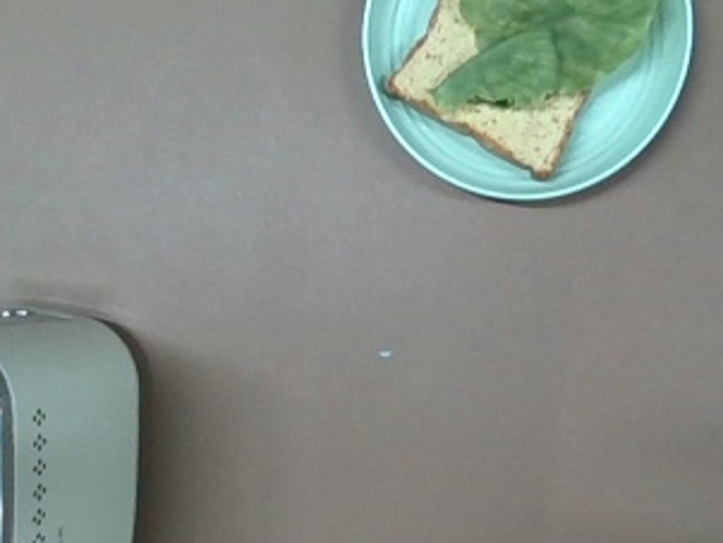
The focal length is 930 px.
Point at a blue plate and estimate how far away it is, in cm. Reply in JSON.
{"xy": [633, 104], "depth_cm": 56.9}
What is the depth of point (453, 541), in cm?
61.3
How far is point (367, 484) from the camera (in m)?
0.616
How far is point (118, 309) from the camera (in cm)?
62.3
